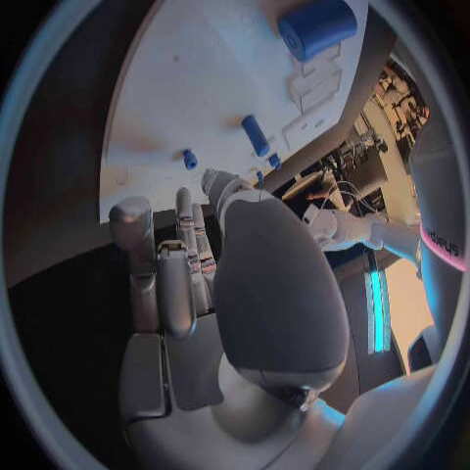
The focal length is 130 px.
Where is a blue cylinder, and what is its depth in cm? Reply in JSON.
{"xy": [255, 134], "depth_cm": 12.1}
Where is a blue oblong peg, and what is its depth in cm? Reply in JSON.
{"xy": [190, 159], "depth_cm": 12.1}
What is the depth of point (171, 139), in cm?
10.6
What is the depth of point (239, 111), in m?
0.115
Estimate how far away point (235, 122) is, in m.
0.127
